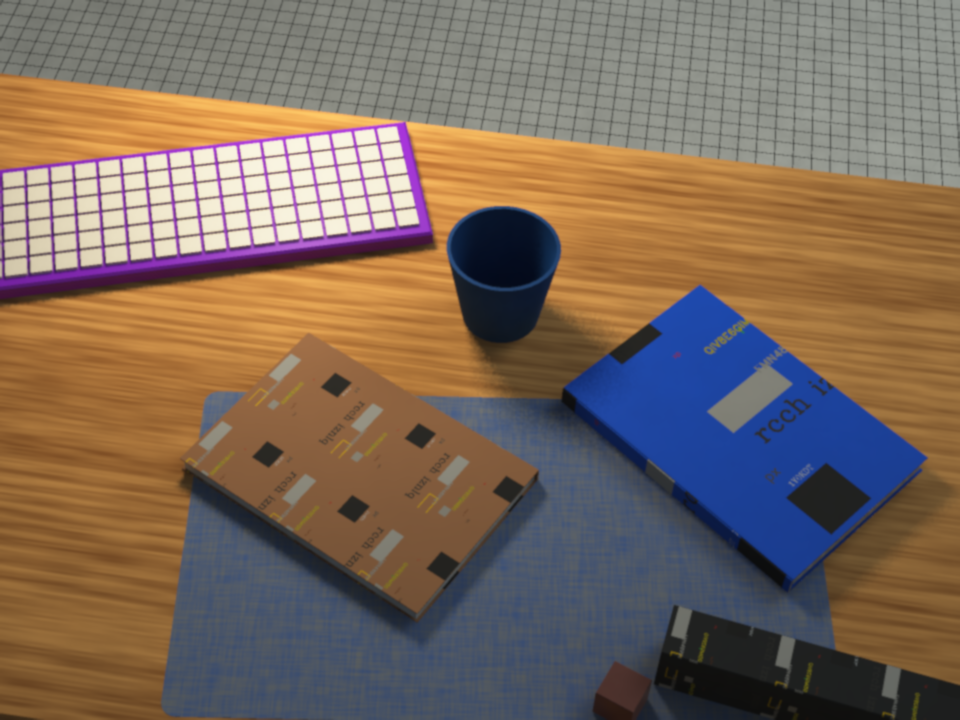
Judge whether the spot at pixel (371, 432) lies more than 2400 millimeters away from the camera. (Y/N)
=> N
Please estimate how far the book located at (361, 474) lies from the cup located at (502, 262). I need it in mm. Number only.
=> 215
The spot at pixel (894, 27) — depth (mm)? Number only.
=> 2417
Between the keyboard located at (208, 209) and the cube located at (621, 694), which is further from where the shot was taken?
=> keyboard
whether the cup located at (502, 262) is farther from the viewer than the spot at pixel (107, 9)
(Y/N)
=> N
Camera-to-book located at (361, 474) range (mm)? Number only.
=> 1133
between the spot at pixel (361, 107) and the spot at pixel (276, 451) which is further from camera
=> spot at pixel (361, 107)
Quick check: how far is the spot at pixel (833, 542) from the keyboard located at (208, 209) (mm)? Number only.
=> 547
